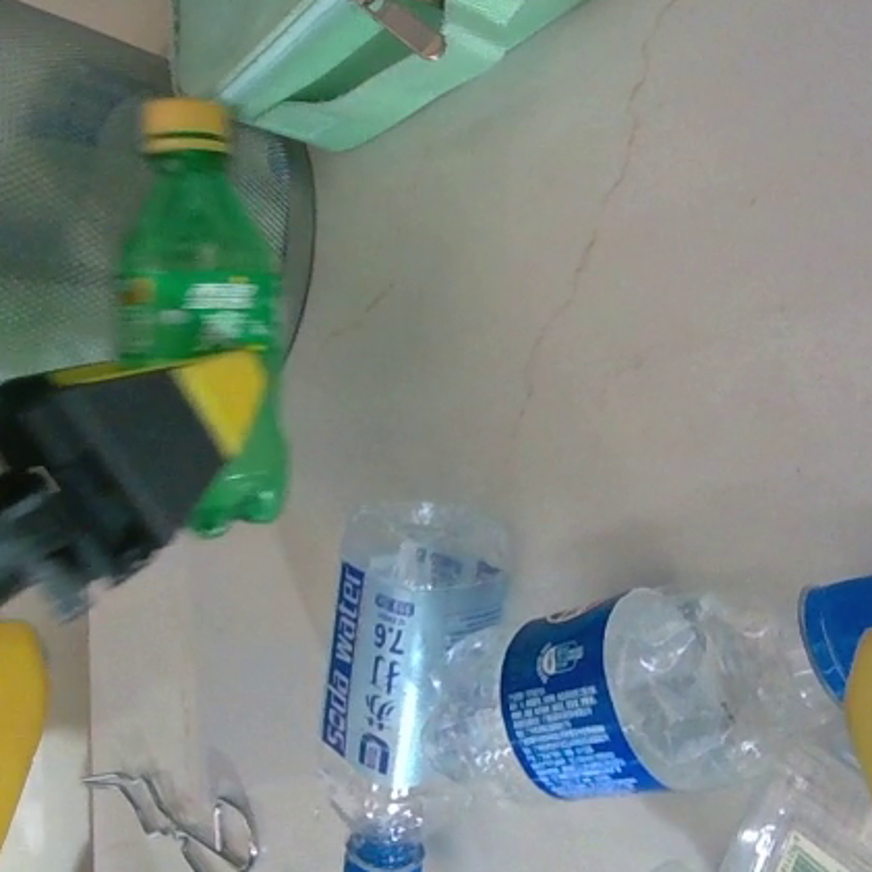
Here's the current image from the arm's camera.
If the metal clip located at (394, 17) should be pushed away from the blue-capped bottle located at (643, 690), do the fingers go on its left or right side in the camera image? Right
Tapping the blue-capped bottle located at (643, 690) on its right edge sends it which way, away from the centre or toward the centre of the image? Toward the centre
Scanning the photo from top to bottom, do you reach the metal clip located at (394, 17) after the blue-capped bottle located at (643, 690)? No
Reading the image from its top edge downward, does the green bottle located at (201, 276) come after the metal clip located at (394, 17)? Yes
Drag the green bottle located at (201, 276) horizontally toward the nearest side edge of the frame. Which of its sides is at the front, right or left? Left
Which direction, right or left as seen by the camera, moves the green bottle located at (201, 276) horizontally farther from the metal clip located at (394, 17)? Left
